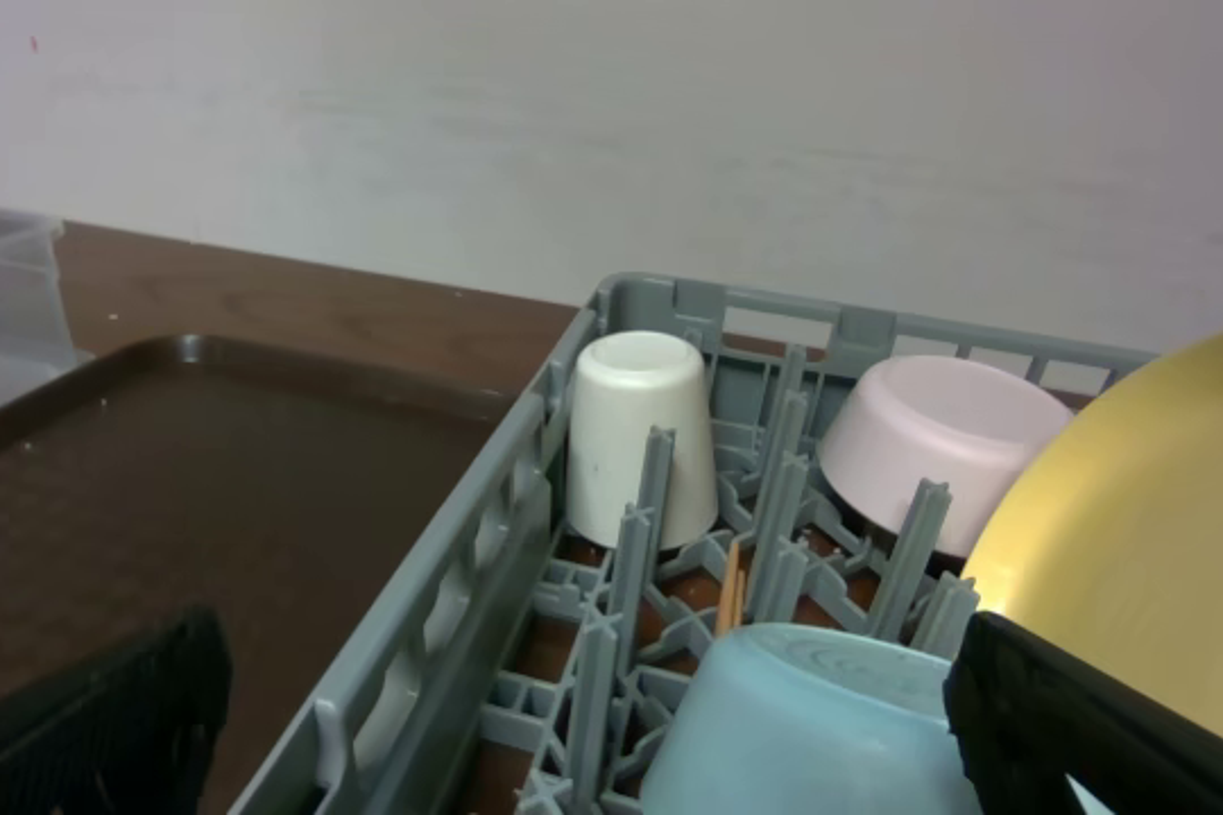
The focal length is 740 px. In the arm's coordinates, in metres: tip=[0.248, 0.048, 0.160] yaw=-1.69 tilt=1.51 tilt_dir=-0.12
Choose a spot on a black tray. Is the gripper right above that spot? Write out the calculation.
Black tray: pixel (223, 474)
Where the gripper would land: below the image
Gap right in the image ≈ -0.193 m
Gap up in the image ≈ 0.262 m
Image right, in the arm's axes = (cos(yaw), sin(yaw)) = (cos(-1.69), sin(-1.69)) = (-0.119, -0.993)
Image up, in the arm's axes = (-sin(yaw), cos(yaw)) = (0.993, -0.119)
Move = gap right × image right + gap up × image up = -0.193 × (-0.119, -0.993) + 0.262 × (0.993, -0.119) = (0.283, 0.160) m
Target = tip + move = (0.248, 0.048) + (0.283, 0.160) = (0.531, 0.208) m
Distance to move = √(0.283² + 0.160²) = 0.325 m
Lined up (within 0.02 m)? 0.325 ≥ 0.02, so no
